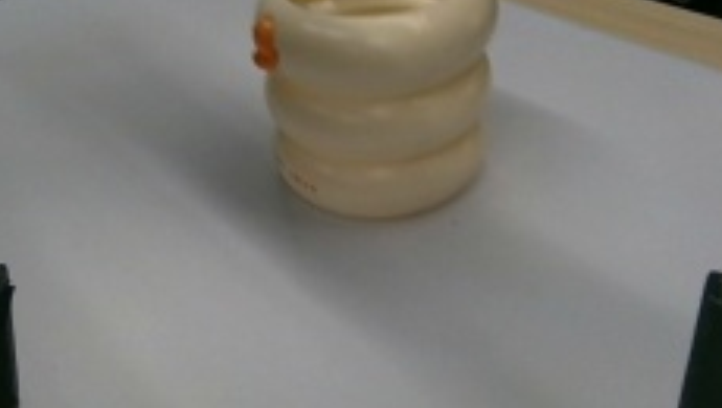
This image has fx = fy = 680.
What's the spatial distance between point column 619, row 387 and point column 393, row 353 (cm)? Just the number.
8.1
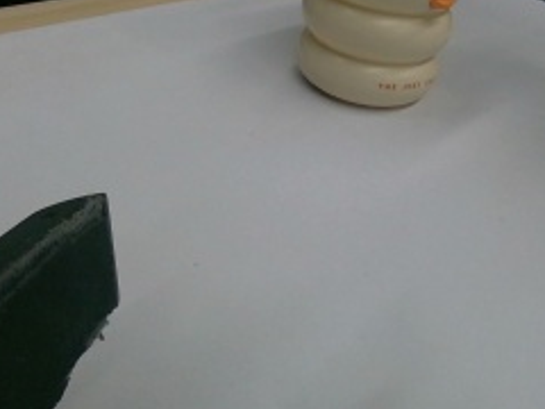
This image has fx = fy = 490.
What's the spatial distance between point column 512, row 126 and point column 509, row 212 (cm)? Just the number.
10.3
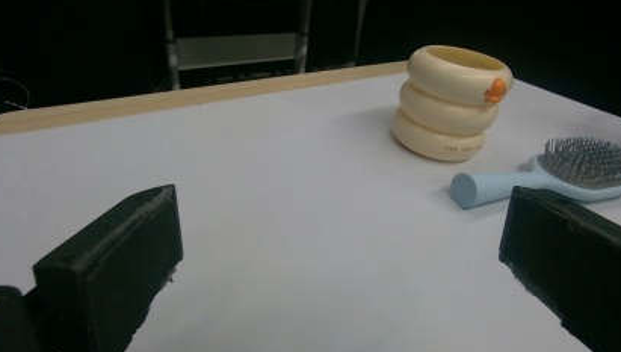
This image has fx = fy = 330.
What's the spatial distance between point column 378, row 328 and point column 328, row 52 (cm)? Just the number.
214.2
